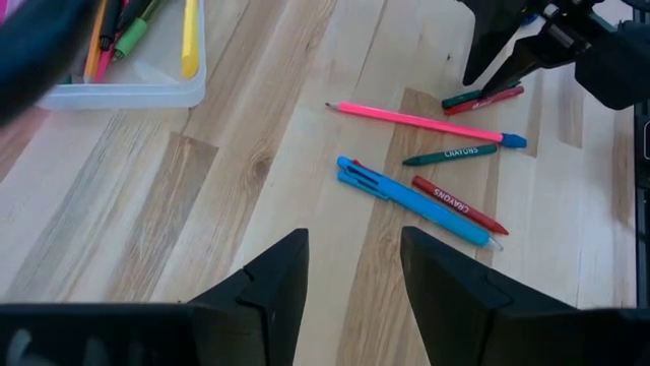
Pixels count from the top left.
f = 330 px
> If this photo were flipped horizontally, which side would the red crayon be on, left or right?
Left
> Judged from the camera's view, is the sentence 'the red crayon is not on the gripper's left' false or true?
True
